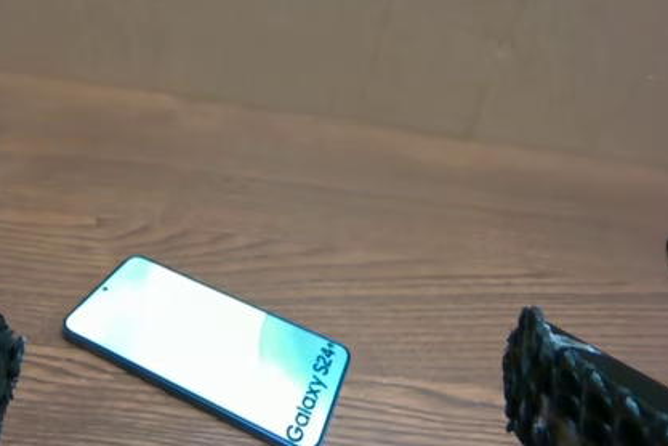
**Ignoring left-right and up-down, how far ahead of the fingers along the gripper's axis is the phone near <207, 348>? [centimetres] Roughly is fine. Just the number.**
15

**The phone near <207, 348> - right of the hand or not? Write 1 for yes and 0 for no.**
0

